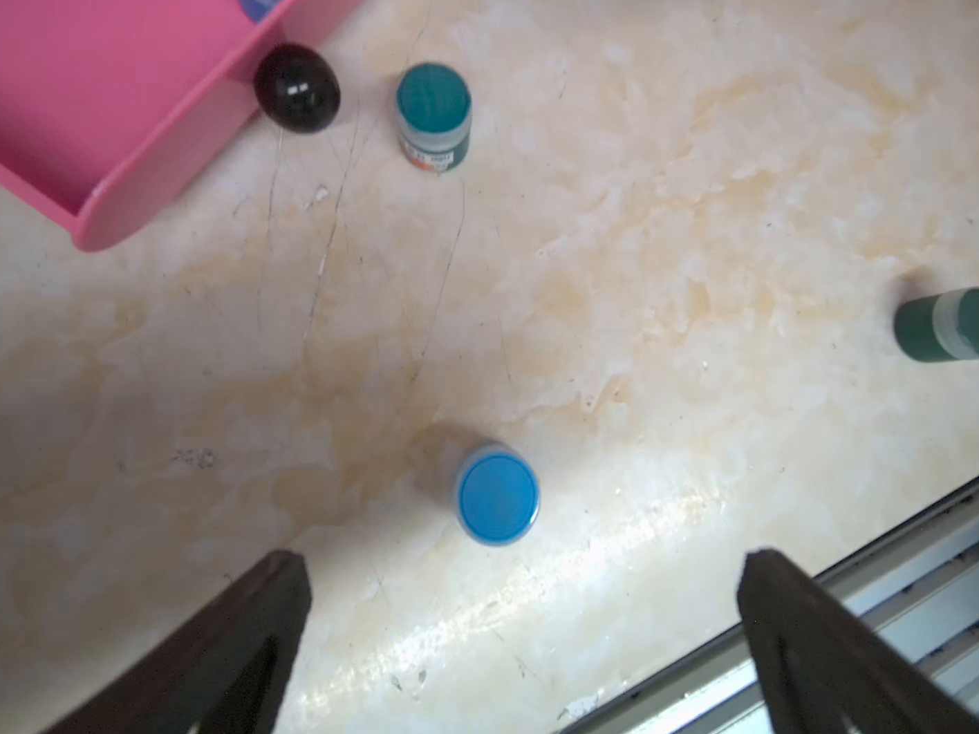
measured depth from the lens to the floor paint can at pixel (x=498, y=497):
176 millimeters
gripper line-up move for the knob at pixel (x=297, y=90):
left: 82 millimeters, up: 80 millimeters
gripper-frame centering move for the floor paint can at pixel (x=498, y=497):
left: 7 millimeters, down: 49 millimeters
